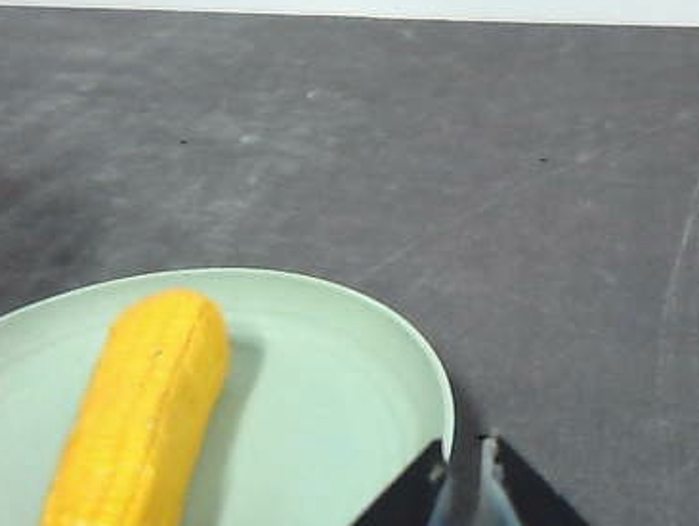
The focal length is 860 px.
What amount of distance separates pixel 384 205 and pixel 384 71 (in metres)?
0.219

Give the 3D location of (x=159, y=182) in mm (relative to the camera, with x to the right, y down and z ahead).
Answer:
(-108, -46, 517)

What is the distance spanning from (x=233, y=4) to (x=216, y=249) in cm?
44.0

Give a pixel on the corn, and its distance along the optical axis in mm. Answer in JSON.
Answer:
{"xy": [138, 440], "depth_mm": 269}

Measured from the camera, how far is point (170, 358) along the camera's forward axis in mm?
303

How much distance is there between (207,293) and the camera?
1.223 ft

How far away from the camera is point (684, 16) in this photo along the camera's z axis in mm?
711

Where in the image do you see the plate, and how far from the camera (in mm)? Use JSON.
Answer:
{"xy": [340, 414], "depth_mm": 320}

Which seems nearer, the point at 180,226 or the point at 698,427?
the point at 698,427

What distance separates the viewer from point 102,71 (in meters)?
0.694

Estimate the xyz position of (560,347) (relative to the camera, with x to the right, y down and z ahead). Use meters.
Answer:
(0.088, 0.035, 0.350)

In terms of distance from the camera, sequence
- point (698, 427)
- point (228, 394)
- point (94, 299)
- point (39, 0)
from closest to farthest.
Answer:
point (698, 427)
point (228, 394)
point (94, 299)
point (39, 0)

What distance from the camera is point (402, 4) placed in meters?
0.776

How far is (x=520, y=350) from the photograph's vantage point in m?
0.352

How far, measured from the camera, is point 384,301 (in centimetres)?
39.3

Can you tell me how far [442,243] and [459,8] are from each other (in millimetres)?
398

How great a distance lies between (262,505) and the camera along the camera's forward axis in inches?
11.33

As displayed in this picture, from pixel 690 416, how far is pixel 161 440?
187mm

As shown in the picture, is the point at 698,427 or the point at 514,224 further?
the point at 514,224
